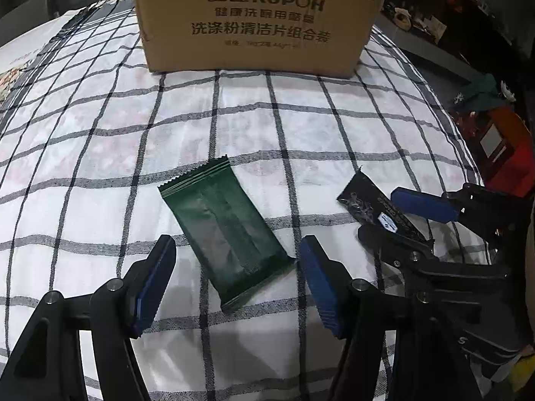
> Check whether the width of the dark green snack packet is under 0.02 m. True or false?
False.
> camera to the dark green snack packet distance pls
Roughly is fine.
0.14 m.
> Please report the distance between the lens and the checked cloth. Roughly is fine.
0.18 m.
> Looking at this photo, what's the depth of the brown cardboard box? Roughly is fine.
0.16 m.
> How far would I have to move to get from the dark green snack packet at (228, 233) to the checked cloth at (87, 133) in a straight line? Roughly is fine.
0.16 m.
